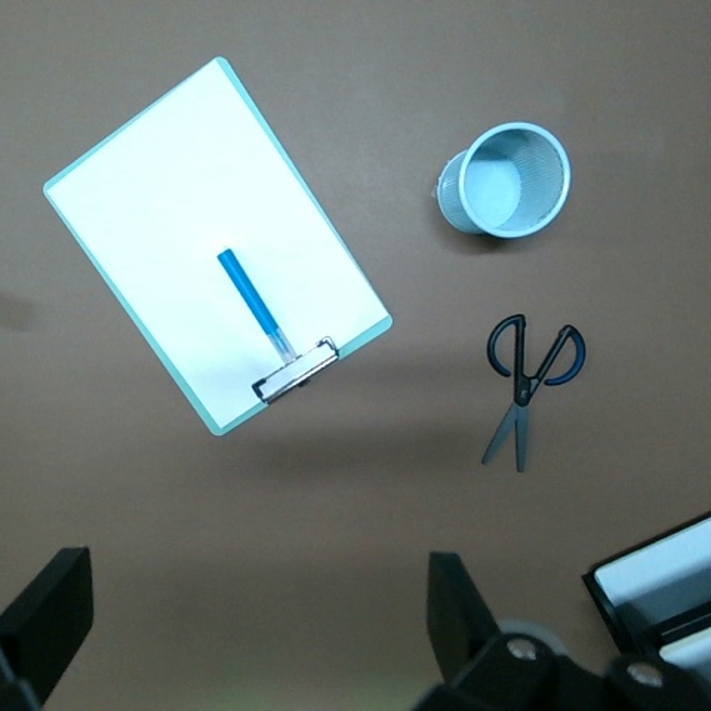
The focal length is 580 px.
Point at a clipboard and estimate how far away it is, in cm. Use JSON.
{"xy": [196, 181], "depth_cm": 56.2}
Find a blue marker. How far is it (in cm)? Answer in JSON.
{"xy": [228, 258], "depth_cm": 56.0}
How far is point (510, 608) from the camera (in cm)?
62.6
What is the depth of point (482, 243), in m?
0.562
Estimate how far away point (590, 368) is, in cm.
57.8
